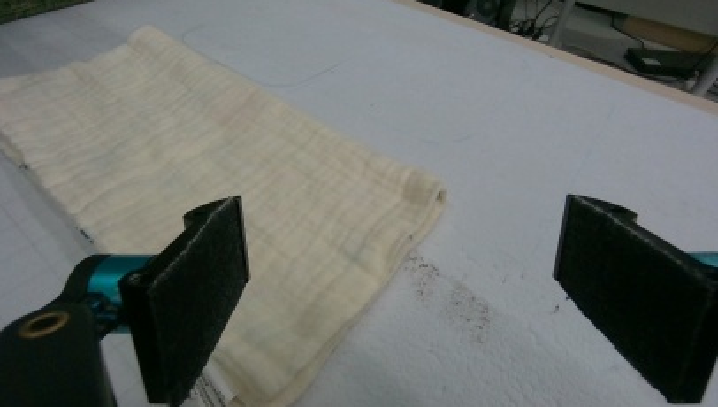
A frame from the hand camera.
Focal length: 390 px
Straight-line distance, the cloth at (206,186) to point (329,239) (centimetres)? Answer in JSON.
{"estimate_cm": 8.1}
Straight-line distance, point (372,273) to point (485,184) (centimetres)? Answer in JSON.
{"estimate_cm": 9.8}
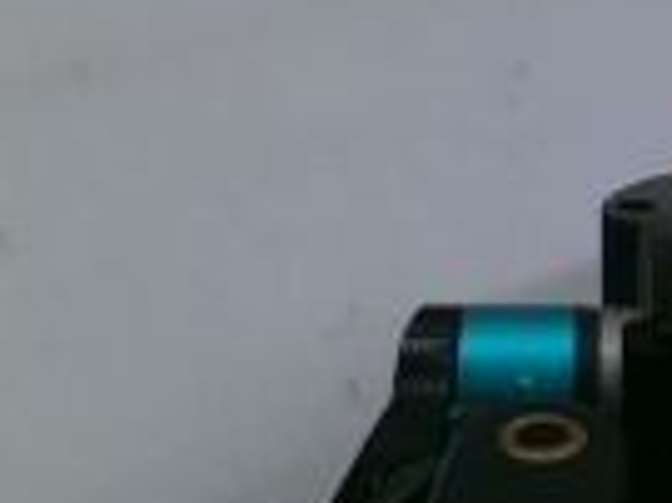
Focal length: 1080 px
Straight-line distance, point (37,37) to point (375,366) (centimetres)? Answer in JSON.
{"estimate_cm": 8.6}
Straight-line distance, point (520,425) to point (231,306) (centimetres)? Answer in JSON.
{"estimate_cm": 9.3}
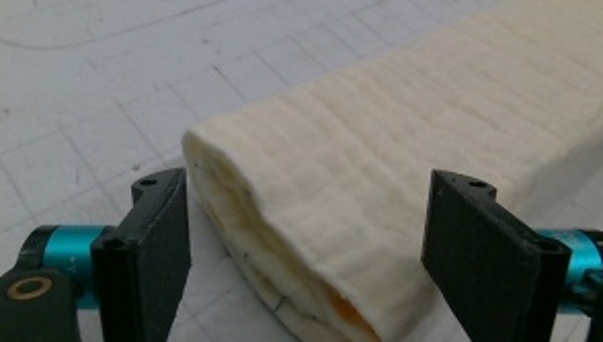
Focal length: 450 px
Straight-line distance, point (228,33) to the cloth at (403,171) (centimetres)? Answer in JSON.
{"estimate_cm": 9.9}
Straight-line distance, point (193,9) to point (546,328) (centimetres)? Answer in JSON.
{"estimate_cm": 16.8}
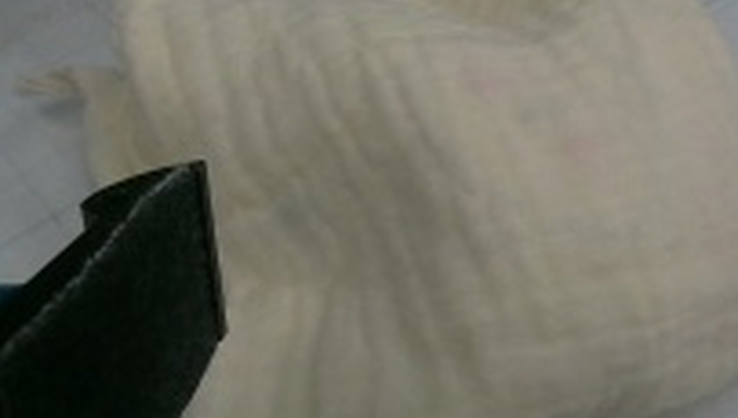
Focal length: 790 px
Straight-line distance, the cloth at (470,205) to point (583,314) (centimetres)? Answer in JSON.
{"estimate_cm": 2.7}
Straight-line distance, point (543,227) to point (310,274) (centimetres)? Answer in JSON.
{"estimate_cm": 5.0}
